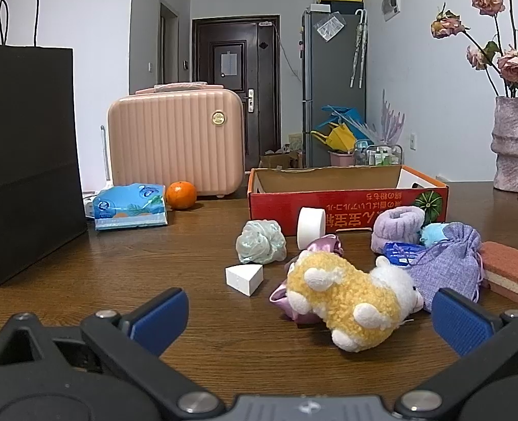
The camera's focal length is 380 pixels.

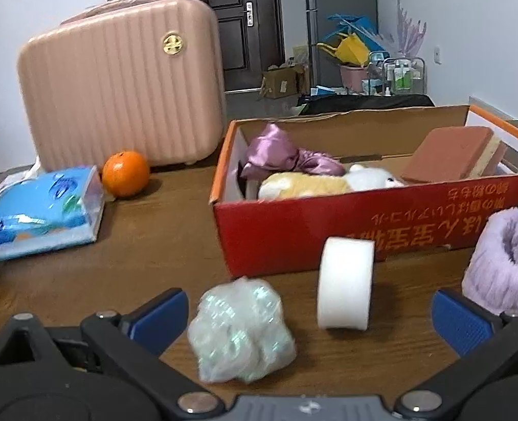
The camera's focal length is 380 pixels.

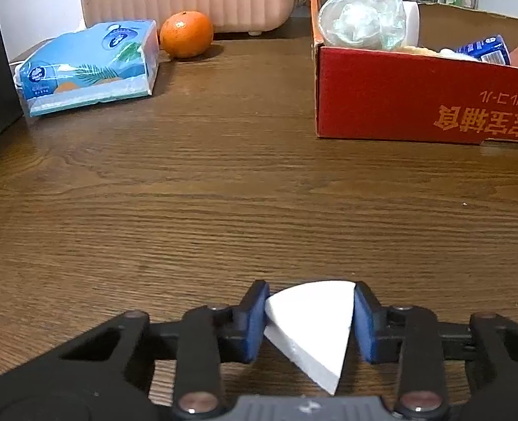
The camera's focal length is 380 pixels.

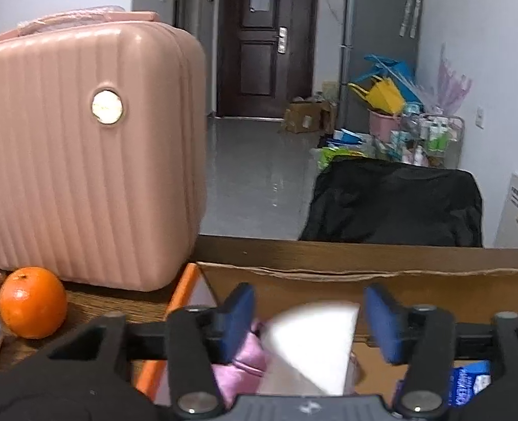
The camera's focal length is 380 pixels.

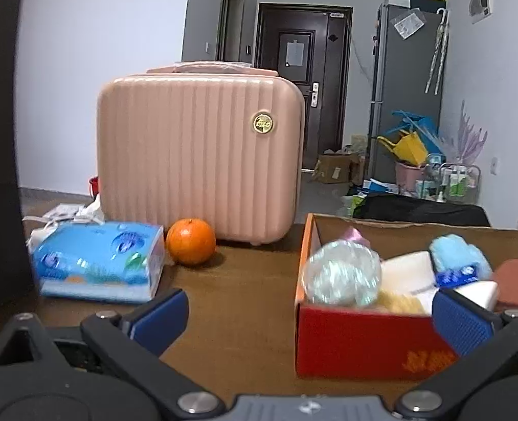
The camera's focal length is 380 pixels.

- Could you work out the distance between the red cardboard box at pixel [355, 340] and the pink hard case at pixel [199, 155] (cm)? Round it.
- 33 cm
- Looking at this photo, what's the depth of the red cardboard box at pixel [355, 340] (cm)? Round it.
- 26 cm
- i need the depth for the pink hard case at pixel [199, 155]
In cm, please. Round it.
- 50 cm
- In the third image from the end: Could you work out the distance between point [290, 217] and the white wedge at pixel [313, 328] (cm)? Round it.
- 9 cm
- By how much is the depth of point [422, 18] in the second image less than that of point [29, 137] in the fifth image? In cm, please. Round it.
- 122 cm
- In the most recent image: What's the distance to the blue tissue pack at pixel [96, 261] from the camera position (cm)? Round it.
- 37 cm
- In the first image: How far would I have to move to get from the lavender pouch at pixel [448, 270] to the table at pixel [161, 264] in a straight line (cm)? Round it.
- 36 cm
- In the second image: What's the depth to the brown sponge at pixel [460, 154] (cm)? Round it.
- 31 cm
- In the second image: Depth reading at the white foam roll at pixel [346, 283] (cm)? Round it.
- 21 cm
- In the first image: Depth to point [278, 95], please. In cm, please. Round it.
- 488 cm
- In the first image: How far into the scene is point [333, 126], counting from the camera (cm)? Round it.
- 303 cm
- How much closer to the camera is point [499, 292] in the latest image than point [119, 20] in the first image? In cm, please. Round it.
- 233 cm
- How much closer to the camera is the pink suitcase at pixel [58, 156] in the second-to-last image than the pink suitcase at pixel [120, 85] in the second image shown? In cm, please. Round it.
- 19 cm
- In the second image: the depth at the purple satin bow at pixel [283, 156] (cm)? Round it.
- 39 cm
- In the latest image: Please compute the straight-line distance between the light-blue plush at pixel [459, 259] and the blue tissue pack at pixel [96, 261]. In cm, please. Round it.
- 40 cm
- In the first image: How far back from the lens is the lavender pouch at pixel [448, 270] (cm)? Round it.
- 35 cm
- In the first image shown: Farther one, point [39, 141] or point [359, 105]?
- Point [359, 105]
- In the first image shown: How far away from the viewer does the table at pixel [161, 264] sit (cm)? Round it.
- 50 cm
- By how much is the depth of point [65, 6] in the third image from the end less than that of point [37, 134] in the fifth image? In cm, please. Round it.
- 58 cm
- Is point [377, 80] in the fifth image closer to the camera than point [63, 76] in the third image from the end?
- No
